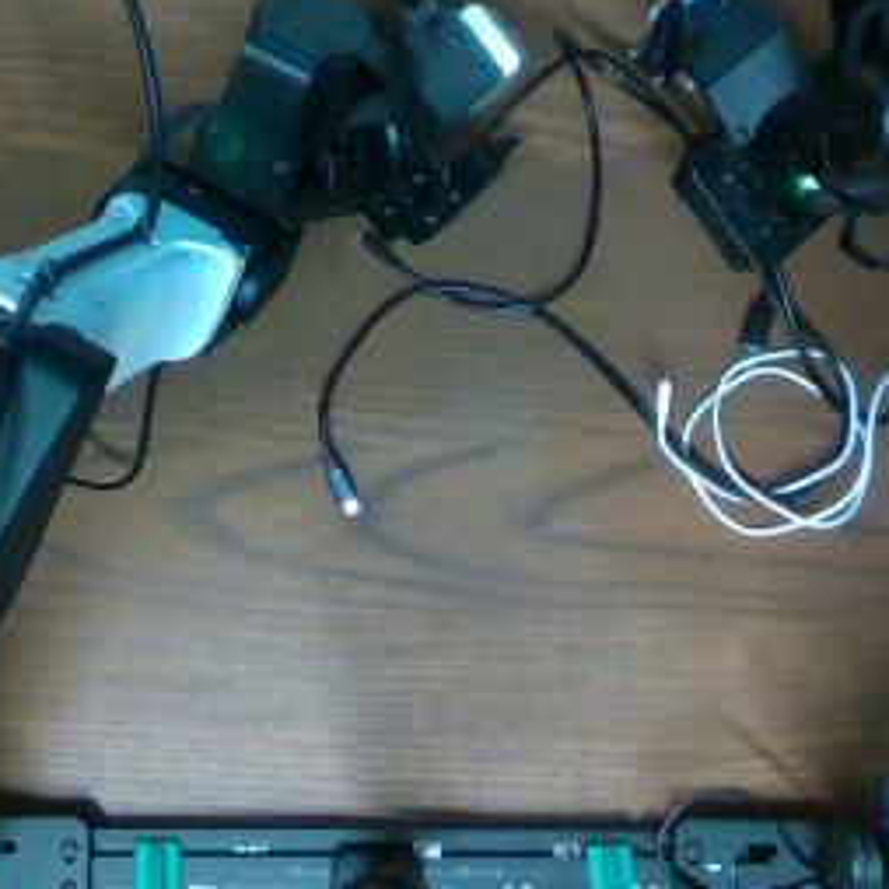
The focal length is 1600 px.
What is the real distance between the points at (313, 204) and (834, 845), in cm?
37.7
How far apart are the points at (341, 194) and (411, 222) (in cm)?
5.8
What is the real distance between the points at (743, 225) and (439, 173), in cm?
15.1
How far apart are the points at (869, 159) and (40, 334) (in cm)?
33.2
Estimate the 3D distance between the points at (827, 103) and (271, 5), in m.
0.256
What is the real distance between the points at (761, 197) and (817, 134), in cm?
5.6
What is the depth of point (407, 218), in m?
0.839
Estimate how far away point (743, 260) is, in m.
0.762
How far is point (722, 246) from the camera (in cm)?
77.8
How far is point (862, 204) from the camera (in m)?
0.709
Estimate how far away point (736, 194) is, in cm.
75.8
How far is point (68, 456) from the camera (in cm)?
51.9
